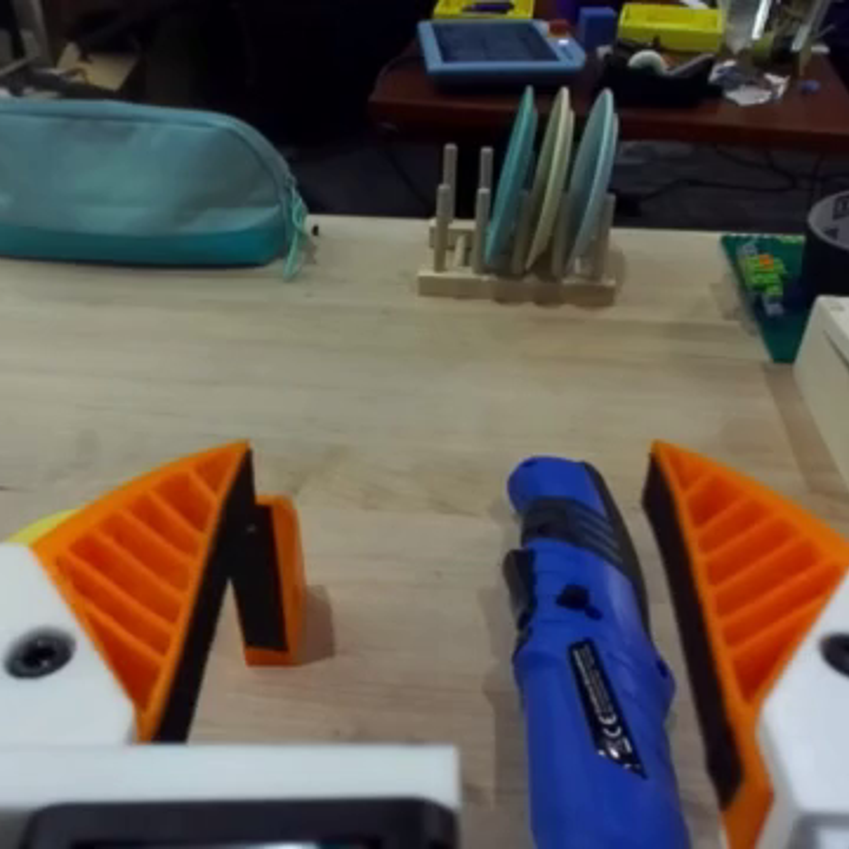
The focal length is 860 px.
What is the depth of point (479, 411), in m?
0.471
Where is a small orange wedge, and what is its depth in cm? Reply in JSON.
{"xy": [270, 578], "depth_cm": 30.7}
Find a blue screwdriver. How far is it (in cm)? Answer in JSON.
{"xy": [590, 637], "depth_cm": 30.0}
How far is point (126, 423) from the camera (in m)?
0.457
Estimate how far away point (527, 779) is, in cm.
27.6
